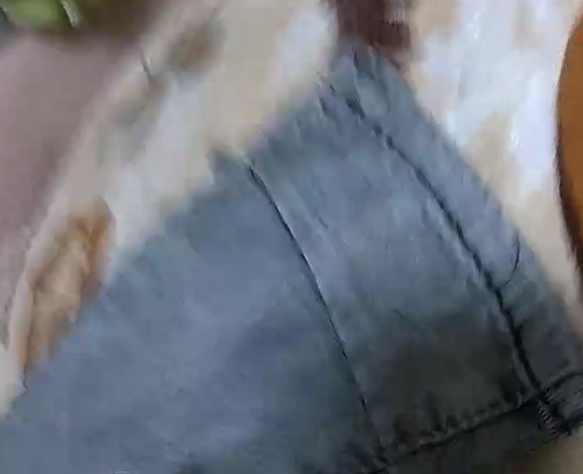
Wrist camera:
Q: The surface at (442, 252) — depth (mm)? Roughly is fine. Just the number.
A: 144
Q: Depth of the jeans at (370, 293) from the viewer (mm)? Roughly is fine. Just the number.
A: 153
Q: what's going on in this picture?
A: it's a blurry close-up of a piece of grey-blue fabric with dark stitched seams, lying over a cream and tan patterned surface.
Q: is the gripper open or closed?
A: can't tell from this view
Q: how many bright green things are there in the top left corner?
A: just one
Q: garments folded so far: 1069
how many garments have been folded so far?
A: 1069 garments have been folded so far.
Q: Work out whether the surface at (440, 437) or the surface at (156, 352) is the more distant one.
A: surface at (156, 352)
